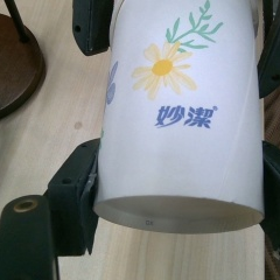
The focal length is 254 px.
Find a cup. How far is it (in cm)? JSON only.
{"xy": [176, 117], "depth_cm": 6.2}
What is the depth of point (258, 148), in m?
0.069
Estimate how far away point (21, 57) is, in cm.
20.4
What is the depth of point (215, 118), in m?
0.062
